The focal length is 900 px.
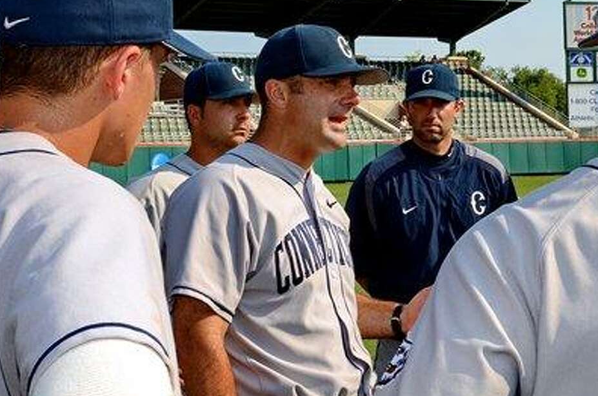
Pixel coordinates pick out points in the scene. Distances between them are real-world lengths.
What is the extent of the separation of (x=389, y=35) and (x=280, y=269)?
33.7 meters

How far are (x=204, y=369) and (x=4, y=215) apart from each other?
1397 mm

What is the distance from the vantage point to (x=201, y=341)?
2.41 m

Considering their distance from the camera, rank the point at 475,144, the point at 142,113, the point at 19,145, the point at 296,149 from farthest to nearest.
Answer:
the point at 475,144
the point at 296,149
the point at 142,113
the point at 19,145

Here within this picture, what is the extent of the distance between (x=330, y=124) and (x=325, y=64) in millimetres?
205

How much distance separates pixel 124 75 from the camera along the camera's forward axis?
1367 millimetres

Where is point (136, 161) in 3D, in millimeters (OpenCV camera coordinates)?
(-4171, -938, 23221)

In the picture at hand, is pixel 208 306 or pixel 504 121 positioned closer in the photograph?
pixel 208 306

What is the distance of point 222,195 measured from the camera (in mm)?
2586

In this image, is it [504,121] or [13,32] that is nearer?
[13,32]

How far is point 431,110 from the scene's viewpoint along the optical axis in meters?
4.54

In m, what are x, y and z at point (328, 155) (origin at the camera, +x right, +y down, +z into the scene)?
(0.87, -1.24, 26.35)

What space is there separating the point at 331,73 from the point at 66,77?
5.86ft

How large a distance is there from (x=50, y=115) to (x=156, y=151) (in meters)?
22.1

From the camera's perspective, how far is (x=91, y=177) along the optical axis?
112cm

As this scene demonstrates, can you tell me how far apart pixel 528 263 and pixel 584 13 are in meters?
25.5

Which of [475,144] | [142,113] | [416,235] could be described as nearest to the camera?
[142,113]

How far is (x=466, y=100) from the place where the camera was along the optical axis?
1271 inches

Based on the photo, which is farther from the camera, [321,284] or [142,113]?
[321,284]

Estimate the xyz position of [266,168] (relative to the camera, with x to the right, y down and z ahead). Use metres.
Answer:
(-0.10, -0.09, 2.81)

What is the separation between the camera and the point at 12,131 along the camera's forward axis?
1.26 m

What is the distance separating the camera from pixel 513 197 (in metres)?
4.46

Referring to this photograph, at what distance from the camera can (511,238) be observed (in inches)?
50.2
